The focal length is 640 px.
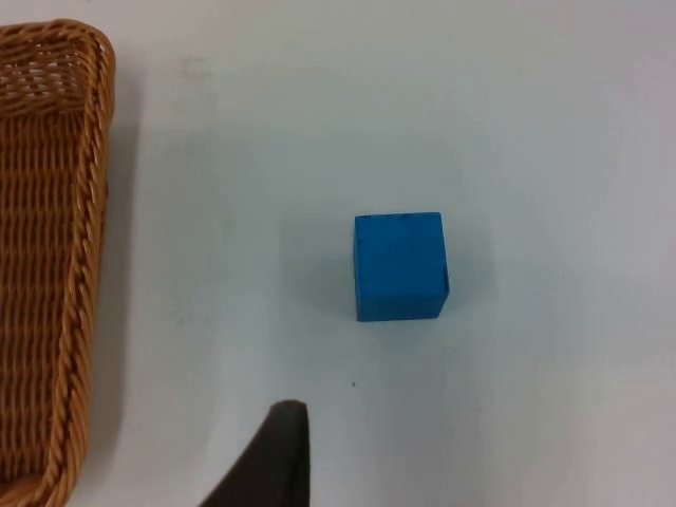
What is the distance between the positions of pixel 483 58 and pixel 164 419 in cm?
33.0

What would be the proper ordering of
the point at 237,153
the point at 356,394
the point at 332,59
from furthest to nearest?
1. the point at 332,59
2. the point at 237,153
3. the point at 356,394

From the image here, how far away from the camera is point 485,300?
0.397 metres

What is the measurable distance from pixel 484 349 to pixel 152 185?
0.786ft

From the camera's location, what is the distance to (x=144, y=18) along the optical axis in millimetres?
487

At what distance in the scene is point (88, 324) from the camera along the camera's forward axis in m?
0.325

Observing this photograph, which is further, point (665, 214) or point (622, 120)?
point (622, 120)

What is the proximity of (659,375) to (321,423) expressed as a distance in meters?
0.198

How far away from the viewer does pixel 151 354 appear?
0.386m

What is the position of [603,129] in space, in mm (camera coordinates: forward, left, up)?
(444, -182, 97)

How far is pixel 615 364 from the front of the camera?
38.0 centimetres

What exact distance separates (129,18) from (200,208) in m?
0.175

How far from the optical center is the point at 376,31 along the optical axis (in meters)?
0.481

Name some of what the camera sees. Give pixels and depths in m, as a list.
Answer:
- blue cube [400, 265]: 0.350 m

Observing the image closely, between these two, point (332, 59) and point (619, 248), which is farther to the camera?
point (332, 59)

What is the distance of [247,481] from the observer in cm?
8.6

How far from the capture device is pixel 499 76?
0.463m

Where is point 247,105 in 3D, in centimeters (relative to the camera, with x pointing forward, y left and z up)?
(45.6, 6.3, 11.8)
